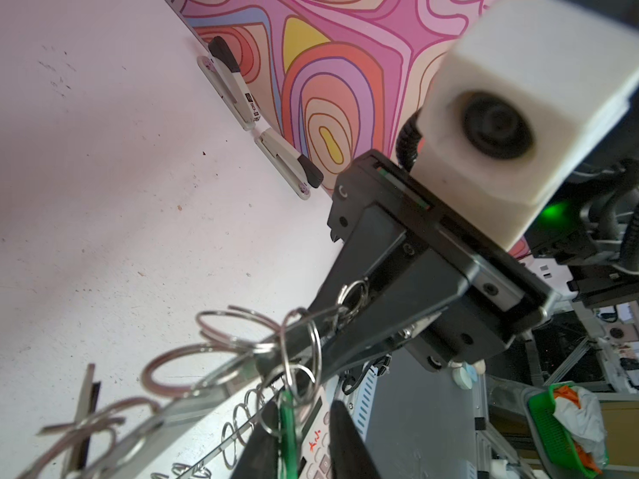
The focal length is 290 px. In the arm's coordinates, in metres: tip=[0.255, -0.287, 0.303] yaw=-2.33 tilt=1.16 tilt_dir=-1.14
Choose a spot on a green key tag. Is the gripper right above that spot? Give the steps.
Green key tag: pixel (289, 474)
Spot straight below the gripper: (304, 419)
Gap right in the picture ~ -0.007 m
Gap up in the picture ~ -0.013 m
Picture right, in the arm's axes = (cos(yaw), sin(yaw)) = (cos(-2.33), sin(-2.33)) = (-0.688, -0.725)
Picture up, in the arm's axes = (-sin(yaw), cos(yaw)) = (0.725, -0.688)
Move = gap right * picture right + gap up * picture up = -0.007 * (-0.688, -0.725) + (-0.013) * (0.725, -0.688) = (-0.005, 0.014) m
Goal = tip + move = (0.255, -0.287) + (-0.005, 0.014) = (0.250, -0.273) m
Distance to move = sqrt((-0.005)**2 + 0.014**2) = 0.015 m
Lined up (within 0.02 m)? 0.015 < 0.02, so yes
